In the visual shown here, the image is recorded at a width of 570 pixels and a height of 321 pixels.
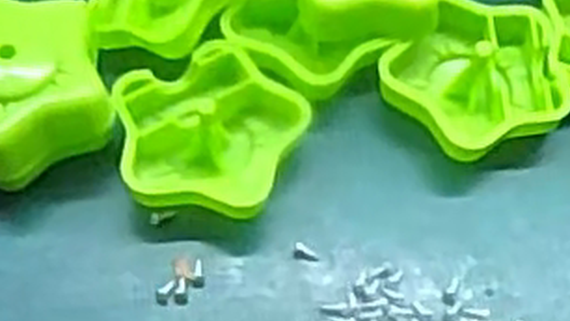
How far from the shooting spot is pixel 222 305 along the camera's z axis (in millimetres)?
364

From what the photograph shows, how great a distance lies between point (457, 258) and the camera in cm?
37.9

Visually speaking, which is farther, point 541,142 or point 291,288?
point 541,142

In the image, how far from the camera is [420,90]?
400mm

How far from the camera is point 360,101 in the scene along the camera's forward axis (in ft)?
1.35

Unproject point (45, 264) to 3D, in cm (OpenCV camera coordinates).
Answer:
(-8.3, 3.6, 37.3)

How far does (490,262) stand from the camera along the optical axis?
0.38 meters

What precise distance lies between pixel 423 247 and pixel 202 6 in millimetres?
118

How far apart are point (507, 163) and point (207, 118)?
0.11 metres

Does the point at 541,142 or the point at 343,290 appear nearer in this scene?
the point at 343,290

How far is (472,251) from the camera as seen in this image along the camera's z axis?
1.253 ft

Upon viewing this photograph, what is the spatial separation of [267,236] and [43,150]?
0.269 feet

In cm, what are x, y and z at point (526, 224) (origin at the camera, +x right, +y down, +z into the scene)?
(8.7, 2.3, 39.1)

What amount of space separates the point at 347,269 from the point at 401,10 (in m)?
0.10

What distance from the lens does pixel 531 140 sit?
404 millimetres

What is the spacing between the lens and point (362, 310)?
36.4 cm

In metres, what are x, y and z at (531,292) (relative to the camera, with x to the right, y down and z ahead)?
(0.085, 0.045, 0.373)

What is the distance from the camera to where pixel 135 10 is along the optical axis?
0.41m

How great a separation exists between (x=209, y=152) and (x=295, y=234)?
44 mm

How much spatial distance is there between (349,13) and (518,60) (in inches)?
2.79
